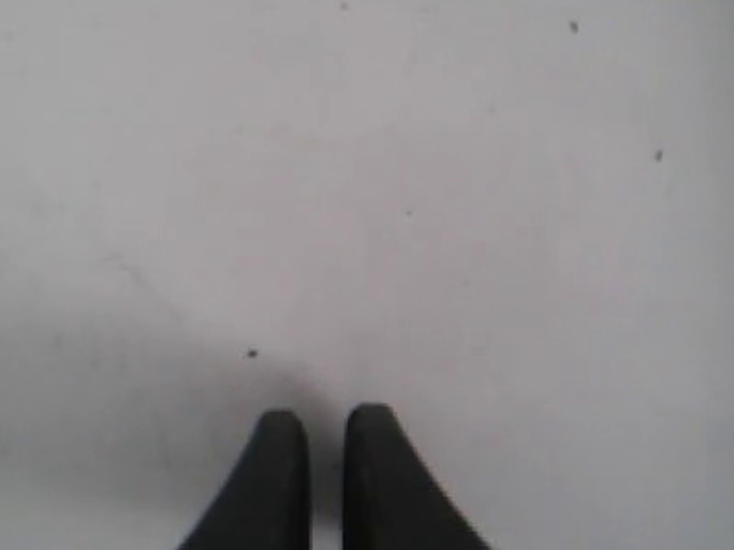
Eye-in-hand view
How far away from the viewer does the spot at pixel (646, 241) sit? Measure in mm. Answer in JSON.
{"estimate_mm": 127}
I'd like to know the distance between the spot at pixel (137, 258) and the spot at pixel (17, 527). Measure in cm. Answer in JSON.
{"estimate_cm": 4.6}
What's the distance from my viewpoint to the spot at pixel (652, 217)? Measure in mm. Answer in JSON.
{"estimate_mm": 126}
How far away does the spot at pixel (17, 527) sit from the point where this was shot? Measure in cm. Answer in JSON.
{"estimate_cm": 14.1}
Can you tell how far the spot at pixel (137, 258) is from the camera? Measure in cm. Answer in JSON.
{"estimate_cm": 13.6}
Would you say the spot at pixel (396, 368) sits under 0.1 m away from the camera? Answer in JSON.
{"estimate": false}
